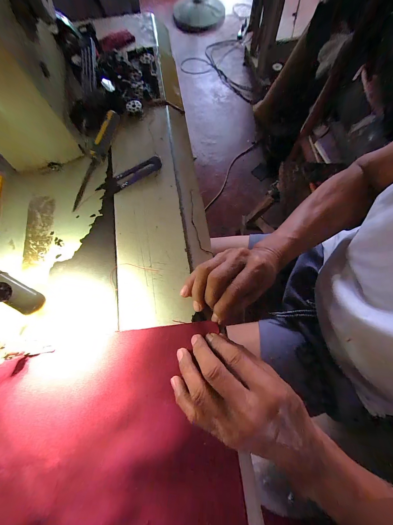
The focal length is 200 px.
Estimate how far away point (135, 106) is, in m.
0.325
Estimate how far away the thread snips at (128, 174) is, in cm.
29.6
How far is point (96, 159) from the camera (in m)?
0.292
